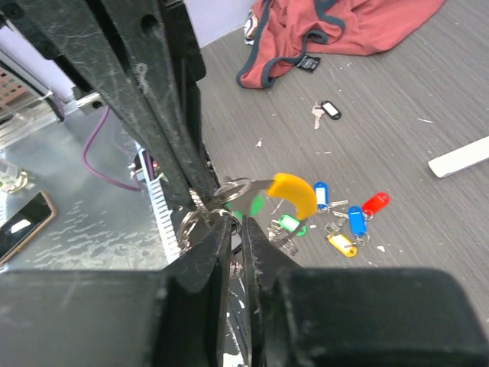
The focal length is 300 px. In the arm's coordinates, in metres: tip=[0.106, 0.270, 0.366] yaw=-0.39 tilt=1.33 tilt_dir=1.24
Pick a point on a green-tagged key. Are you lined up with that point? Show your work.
Green-tagged key: at (289, 223)
Where the gripper would land if it went straight down: (291, 297)
Gap right in the image ≈ 0.004 m
Gap up in the image ≈ 0.113 m
Image right, in the arm's axes = (cos(yaw), sin(yaw)) = (cos(-0.39), sin(-0.39)) = (0.925, -0.380)
Image up, in the arm's axes = (-sin(yaw), cos(yaw)) = (0.380, 0.925)
Move = gap right × image right + gap up × image up = 0.004 × (0.925, -0.380) + 0.113 × (0.380, 0.925) = (0.047, 0.103) m
Target = tip + move = (0.106, 0.270) + (0.047, 0.103) = (0.153, 0.373) m
Distance to move = √(0.047² + 0.103²) = 0.113 m
Lined up (within 0.02 m)? 0.113 ≥ 0.02, so no
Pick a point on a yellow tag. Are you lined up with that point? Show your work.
Yellow tag: at (338, 241)
Where the gripper would land if it went straight down: (291, 297)
Gap right in the image ≈ 0.079 m
Gap up in the image ≈ 0.079 m
Image right, in the arm's axes = (cos(yaw), sin(yaw)) = (cos(-0.39), sin(-0.39)) = (0.925, -0.380)
Image up, in the arm's axes = (-sin(yaw), cos(yaw)) = (0.380, 0.925)
Move = gap right × image right + gap up × image up = 0.079 × (0.925, -0.380) + 0.079 × (0.380, 0.925) = (0.103, 0.043) m
Target = tip + move = (0.106, 0.270) + (0.103, 0.043) = (0.209, 0.313) m
Distance to move = √(0.103² + 0.043²) = 0.112 m
Lined up (within 0.02 m)? 0.112 ≥ 0.02, so no
